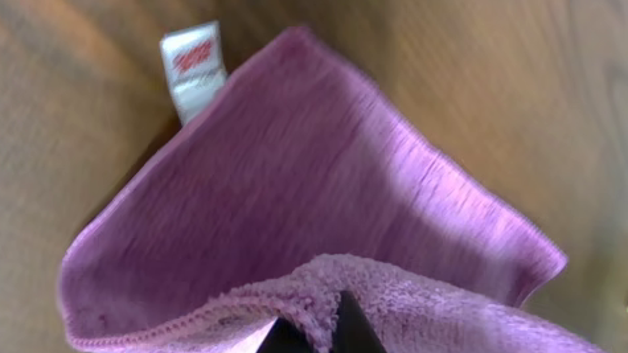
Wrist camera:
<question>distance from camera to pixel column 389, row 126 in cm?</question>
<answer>22.1 cm</answer>
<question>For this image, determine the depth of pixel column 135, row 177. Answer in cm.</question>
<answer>15.9 cm</answer>
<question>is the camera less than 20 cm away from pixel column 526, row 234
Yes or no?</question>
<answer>no</answer>
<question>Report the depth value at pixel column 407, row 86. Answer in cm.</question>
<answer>22.6 cm</answer>
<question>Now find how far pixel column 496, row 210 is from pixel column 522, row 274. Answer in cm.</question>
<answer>7.1 cm</answer>
